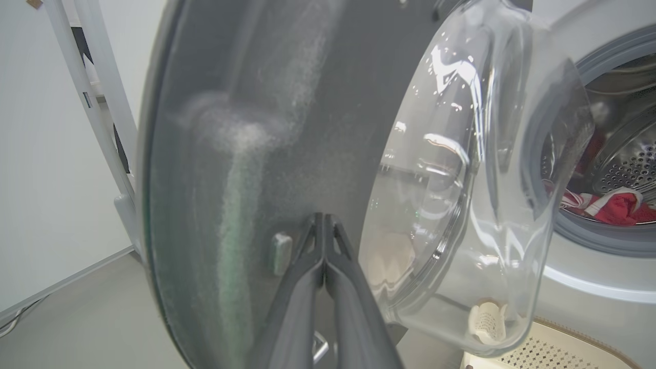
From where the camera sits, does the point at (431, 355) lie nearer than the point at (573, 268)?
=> No.
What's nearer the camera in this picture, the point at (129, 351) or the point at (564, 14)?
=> The point at (564, 14).
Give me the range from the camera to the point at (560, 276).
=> Approximately 39.3 cm.
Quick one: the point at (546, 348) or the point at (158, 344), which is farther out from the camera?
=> The point at (158, 344).
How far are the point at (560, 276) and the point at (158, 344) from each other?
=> Approximately 75.7 cm.
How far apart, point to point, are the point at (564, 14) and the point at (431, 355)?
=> Approximately 59.1 cm.
